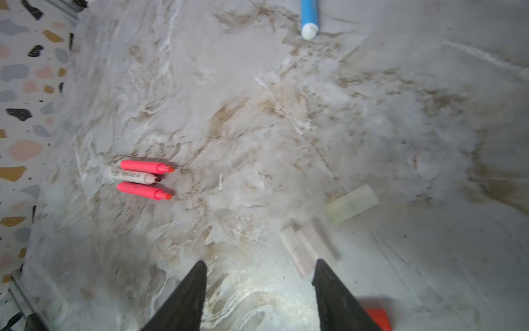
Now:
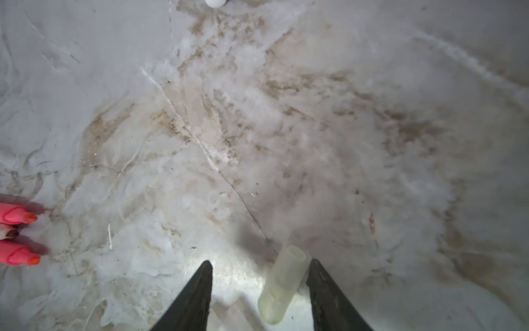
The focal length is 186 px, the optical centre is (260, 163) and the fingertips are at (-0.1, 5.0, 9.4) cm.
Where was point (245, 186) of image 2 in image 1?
[321, 143]
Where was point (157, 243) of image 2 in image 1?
[253, 184]
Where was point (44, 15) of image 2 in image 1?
[197, 52]
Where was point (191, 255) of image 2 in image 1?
[278, 191]
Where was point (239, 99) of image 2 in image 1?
[320, 90]
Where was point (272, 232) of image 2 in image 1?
[339, 173]
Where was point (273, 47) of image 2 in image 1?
[345, 58]
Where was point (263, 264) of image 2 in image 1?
[331, 195]
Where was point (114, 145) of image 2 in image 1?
[231, 123]
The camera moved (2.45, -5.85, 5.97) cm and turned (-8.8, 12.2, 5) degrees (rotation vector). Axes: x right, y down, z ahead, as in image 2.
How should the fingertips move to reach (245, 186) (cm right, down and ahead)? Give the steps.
Match in image 1: (321, 143)
Lens distortion: small
With the camera's turn undone = (321, 143) rotated by (8.8, -12.2, -5) degrees = (277, 111)
Parallax in y = 111 − 186 = -75 px
Pixels from centre = 111 − 163 = -52 px
Depth = (focal length × move down − pixels from centre × move ahead) / parallax = (186 × (-5.85) − (-52) × 5.97) / (-75) = (-1088.1 − (-310.44)) / (-75) = -777.66 / (-75) = 10.4 cm
Right of the camera = (x − centre x) × depth / focal length = (245 − 260) × 10.4 / 186 = -0.8 cm
Down from the camera = (y − centre y) × depth / focal length = (186 − 163) × 10.4 / 186 = 1.3 cm
Offset = (right, down, depth) − fingertips = (-0.8, 1.3, 10.4) − (-0.1, 5.0, 9.4) = (-0.7, -3.7, 1.0) cm
Between the fingers? no
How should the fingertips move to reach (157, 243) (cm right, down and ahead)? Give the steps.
Match in image 1: (253, 184)
Lens distortion: small
With the camera's turn undone = (253, 184) rotated by (8.8, -12.2, -5) degrees = (213, 158)
Parallax in y = 158 − 243 = -85 px
Pixels from centre = 158 − 163 = -5 px
Depth = (focal length × move down − pixels from centre × move ahead) / parallax = (186 × (-5.85) − (-5) × 5.97) / (-85) = (-1088.1 − (-29.85)) / (-85) = -1058.25 / (-85) = 12.4 cm
Right of the camera ≈ -6.9 cm
Down from the camera ≈ 5.0 cm
Offset = (right, down, depth) − fingertips = (-6.9, 5.0, 12.4) − (-0.1, 5.0, 9.4) = (-6.8, 0.0, 3.0) cm
Between the fingers? no
